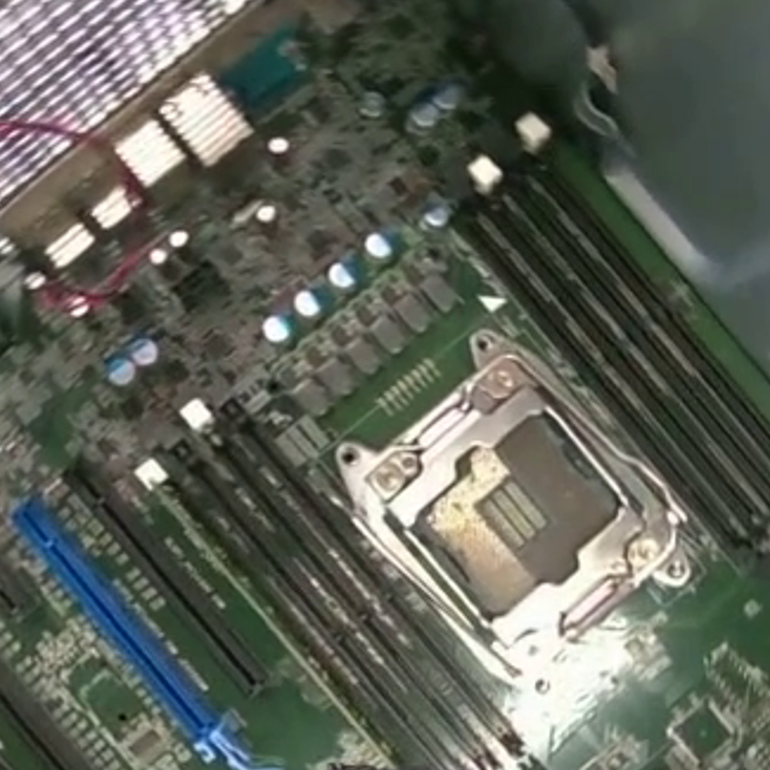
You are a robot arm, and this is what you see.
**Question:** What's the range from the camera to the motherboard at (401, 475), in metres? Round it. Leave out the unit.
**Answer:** 0.29

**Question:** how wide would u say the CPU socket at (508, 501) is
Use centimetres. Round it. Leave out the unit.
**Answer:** 8

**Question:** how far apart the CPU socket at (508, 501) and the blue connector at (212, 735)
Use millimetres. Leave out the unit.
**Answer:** 118

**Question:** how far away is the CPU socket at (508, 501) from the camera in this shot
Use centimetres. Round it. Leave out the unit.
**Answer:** 30

